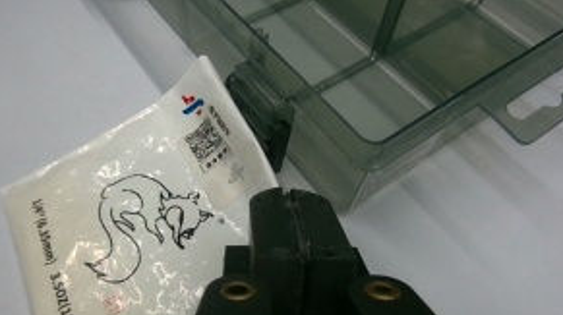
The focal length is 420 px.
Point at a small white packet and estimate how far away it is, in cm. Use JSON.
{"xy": [126, 215], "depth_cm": 13.4}
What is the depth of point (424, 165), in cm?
15.1
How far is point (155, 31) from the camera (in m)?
0.182
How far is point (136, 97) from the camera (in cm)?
16.4
